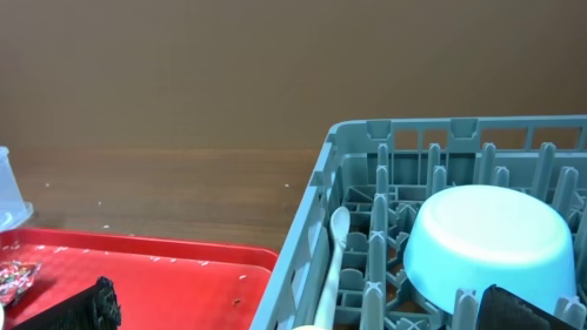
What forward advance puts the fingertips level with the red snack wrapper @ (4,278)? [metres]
0.218
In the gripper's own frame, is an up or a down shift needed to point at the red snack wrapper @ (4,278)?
down
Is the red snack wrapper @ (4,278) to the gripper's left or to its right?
left
